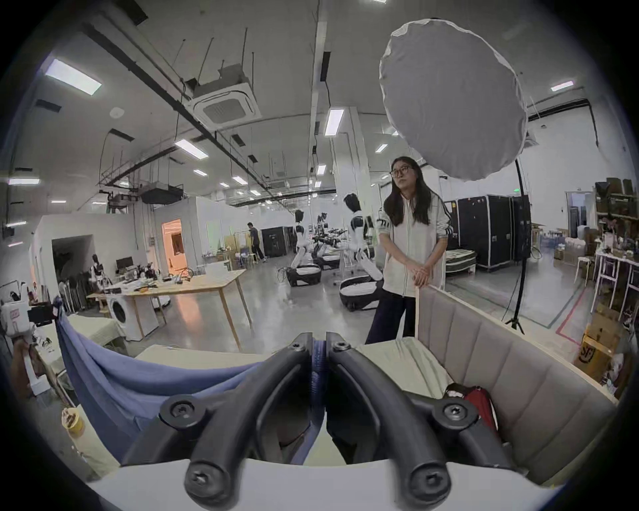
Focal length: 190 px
Input: What is the Euclidean distance between the spot at [188, 283] and the spot at [237, 264] (meters)?
Output: Approximately 4.80 m.
Input: how far away is the spot at [206, 184] from the spot at [175, 300]
(in meters)
Output: Approximately 5.28 m.
Input: Is the separation between the spot at [188, 283] and the camera under 4 m?
Output: Yep.
Input: Depth of the spot at [303, 254] from the viewer (meters)?
Output: Approximately 3.87 m.
Input: how far away is the spot at [206, 184] from the camera in this shot
(in meters)
Output: Approximately 6.68 m.
